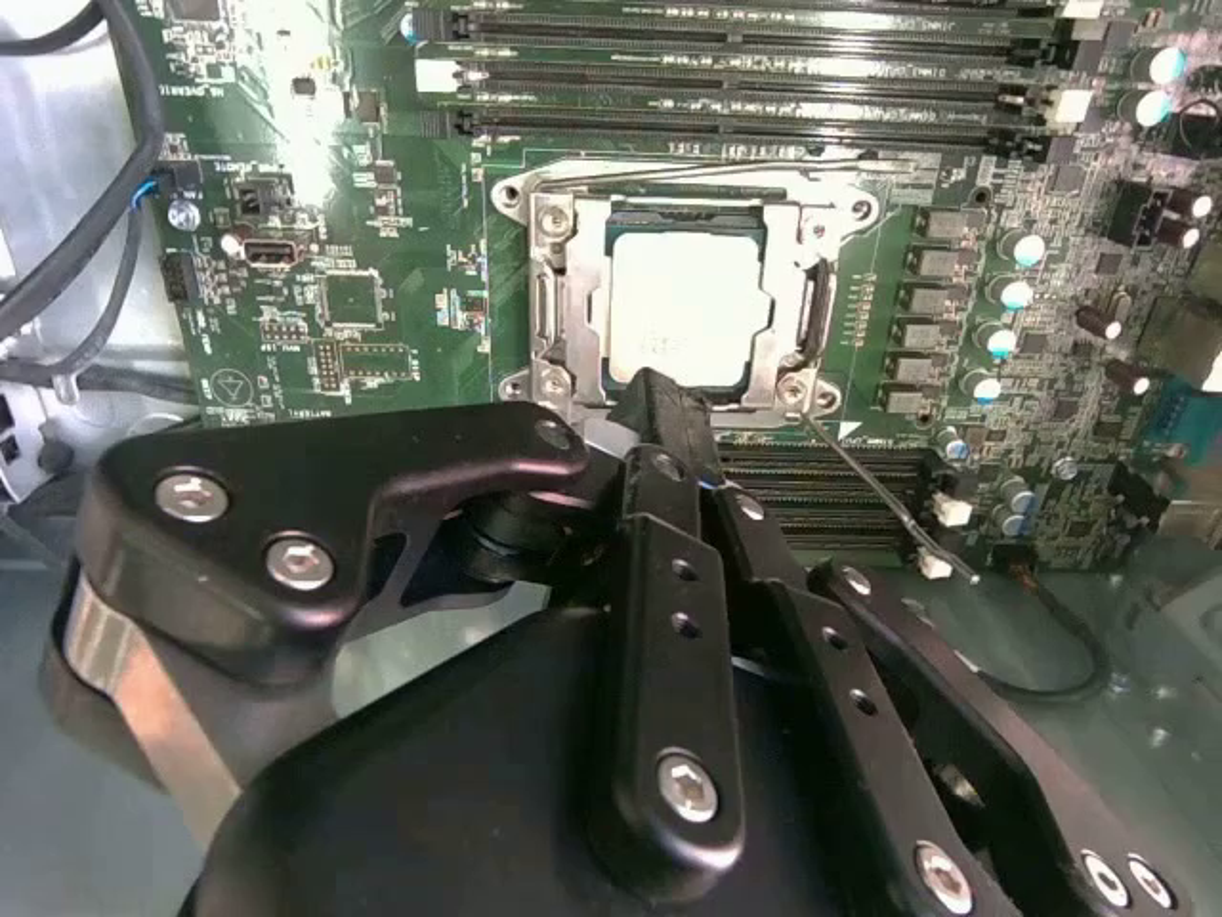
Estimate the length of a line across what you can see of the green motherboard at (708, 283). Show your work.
Real size ≈ 29.3 cm
Opposite edges: (167, 283), (1200, 283)
Apparent size = 1200 - 167 = 1033 px
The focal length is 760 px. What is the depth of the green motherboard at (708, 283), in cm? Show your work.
Distance = focal length · real size / apparent size = 760 · 29.3 / 1033 = 21.6 cm
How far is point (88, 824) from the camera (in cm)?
17.1
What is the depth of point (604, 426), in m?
0.14
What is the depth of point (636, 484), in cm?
11.5
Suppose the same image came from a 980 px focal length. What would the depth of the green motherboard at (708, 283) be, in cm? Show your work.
Distance = focal length · real size / apparent size = 980 · 29.3 / 1033 = 27.8 cm
